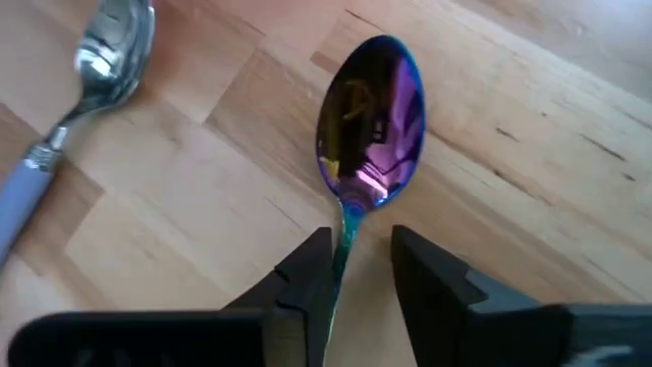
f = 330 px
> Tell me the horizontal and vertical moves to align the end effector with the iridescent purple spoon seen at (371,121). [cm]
Jog 0.1 cm right and 3.8 cm up.
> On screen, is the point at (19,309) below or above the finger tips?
In the frame, the point at (19,309) is below the finger tips.
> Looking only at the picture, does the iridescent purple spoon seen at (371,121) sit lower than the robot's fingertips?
No.
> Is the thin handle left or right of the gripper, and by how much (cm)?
Something like 0.6 cm left.
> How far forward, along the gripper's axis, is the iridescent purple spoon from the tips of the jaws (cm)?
Approx. 0.6 cm.
